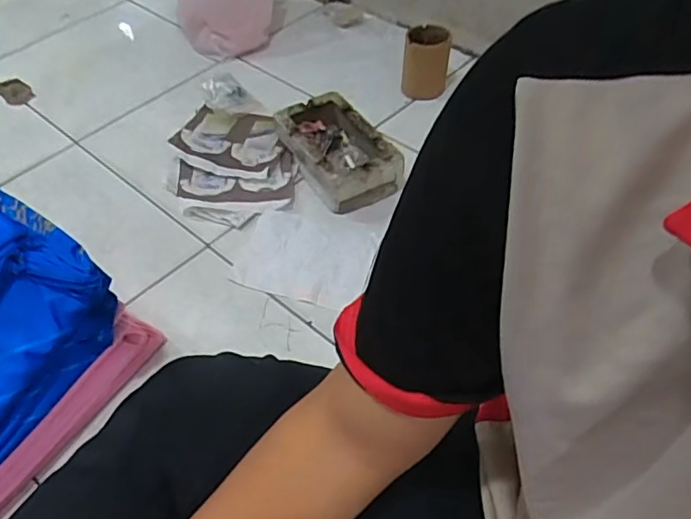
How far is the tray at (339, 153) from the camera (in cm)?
101.0
